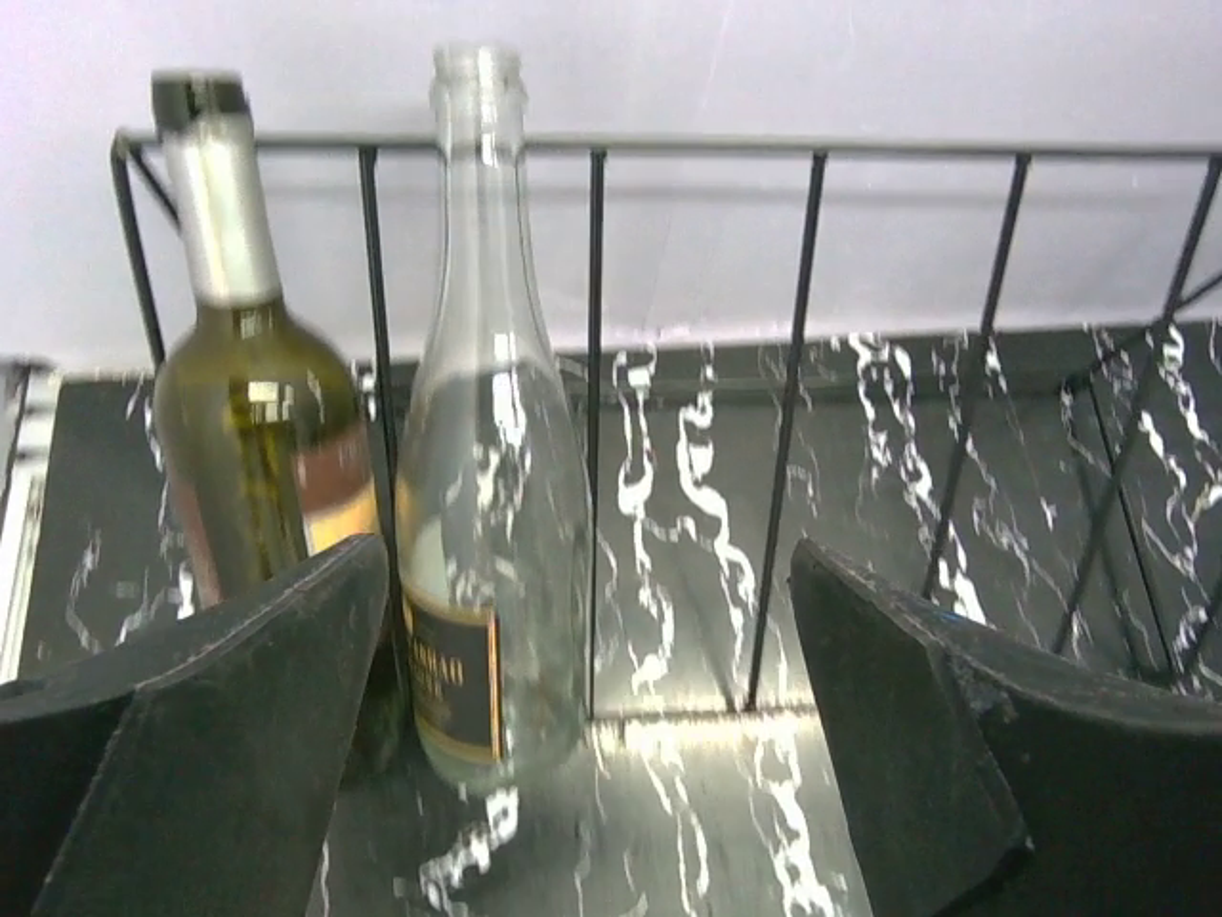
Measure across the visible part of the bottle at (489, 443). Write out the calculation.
Physical span ≈ 29.3 cm
Edges: (474, 47), (503, 784)
Span in the image = sqrt((503 - 474)^2 + (784 - 47)^2) = 738 px
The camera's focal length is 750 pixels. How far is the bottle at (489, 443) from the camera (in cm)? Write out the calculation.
Depth = focal length * physical span / span in the image = 750 * 29.3 / 738 = 29.8 cm
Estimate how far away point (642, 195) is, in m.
0.374
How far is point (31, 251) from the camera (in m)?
0.362
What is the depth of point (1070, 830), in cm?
6.3
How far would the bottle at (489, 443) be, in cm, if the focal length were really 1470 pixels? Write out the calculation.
Depth = focal length * physical span / span in the image = 1470 * 29.3 / 738 = 58.4 cm
